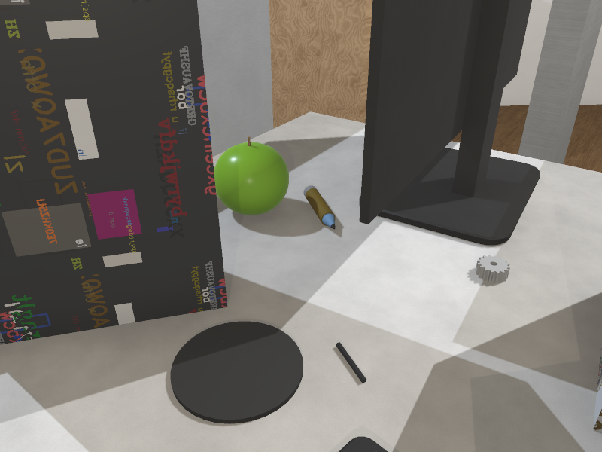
Prompt: Do you think the coaster at x=236, y=372 or the marker at x=320, y=206 is closer to the camera?
Response: the coaster

Prompt: Give the depth of the surface at x=123, y=97 relative to the camera. Roughly is fine. Write numbers in words.
Response: thirty-three centimetres

Prompt: Need to know if the gear at x=492, y=269 is further from the camera than the surface at x=22, y=251.
Response: yes

